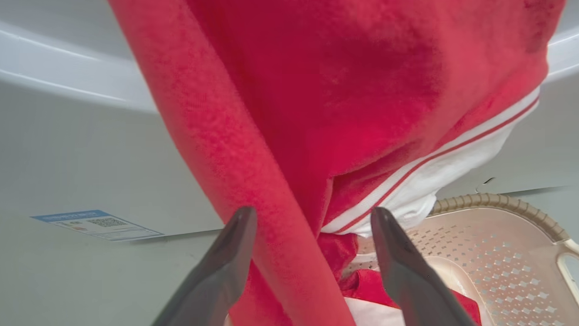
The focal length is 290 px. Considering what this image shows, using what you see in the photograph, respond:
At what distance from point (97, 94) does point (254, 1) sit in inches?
3.45

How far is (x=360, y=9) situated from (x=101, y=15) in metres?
0.10

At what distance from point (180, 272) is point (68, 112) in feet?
0.87

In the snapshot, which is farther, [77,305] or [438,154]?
[77,305]

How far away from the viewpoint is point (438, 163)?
15.4 centimetres

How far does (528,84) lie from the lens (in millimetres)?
124

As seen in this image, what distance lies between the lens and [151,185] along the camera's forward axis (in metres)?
0.21

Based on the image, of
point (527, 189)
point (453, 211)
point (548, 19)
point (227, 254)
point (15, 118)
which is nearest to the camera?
point (227, 254)

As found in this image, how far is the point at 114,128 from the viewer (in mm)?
148

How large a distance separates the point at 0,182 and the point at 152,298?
0.21 meters

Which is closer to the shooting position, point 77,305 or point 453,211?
point 453,211

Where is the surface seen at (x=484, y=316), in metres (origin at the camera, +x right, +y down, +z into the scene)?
(0.200, 0.158, 0.261)

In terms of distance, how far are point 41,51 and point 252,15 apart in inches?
3.72

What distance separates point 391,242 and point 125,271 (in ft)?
1.24

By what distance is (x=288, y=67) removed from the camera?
9.8cm

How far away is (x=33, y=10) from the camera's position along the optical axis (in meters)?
0.11

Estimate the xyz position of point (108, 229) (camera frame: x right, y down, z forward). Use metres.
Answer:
(-0.175, 0.065, 0.287)

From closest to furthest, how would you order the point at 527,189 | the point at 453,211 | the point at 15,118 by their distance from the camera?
the point at 15,118 → the point at 453,211 → the point at 527,189

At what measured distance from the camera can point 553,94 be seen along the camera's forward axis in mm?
146

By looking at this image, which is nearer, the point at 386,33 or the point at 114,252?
the point at 386,33

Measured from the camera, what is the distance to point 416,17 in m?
0.08

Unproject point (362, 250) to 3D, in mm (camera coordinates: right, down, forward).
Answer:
(56, 68, 212)

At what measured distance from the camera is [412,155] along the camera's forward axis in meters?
0.13
